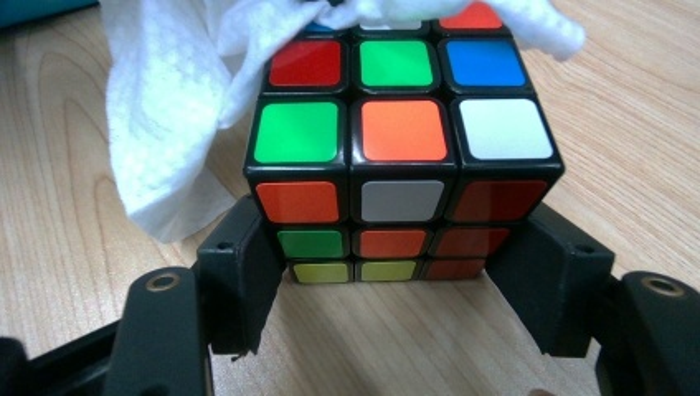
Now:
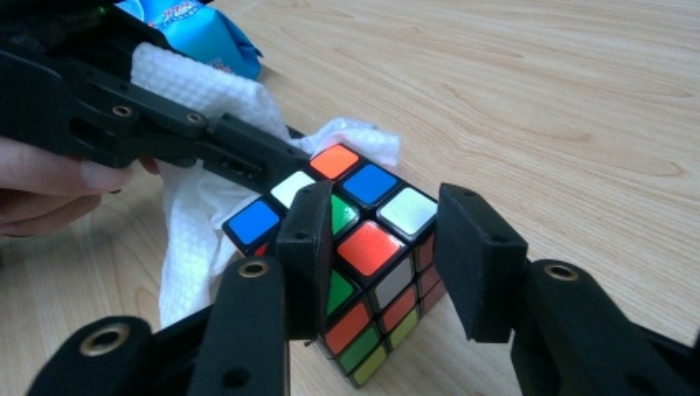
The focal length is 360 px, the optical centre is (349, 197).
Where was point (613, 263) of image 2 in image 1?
out of view
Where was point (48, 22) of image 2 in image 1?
out of view
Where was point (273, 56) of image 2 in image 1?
out of view
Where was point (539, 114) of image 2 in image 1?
[666, 56]
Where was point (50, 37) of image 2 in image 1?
out of view
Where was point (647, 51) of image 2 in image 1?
out of view
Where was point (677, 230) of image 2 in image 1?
out of view
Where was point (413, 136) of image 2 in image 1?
hidden
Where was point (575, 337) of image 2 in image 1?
on the gripper
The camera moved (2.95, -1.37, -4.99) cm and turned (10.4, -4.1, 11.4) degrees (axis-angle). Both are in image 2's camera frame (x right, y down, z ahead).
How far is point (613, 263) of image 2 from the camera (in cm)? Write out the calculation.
In image 1: out of view, so can't triangulate
Depth by eye ≈ 14.6 cm
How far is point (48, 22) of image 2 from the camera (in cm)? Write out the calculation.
In image 1: out of view, so can't triangulate
Depth by eye ≈ 11.4 cm
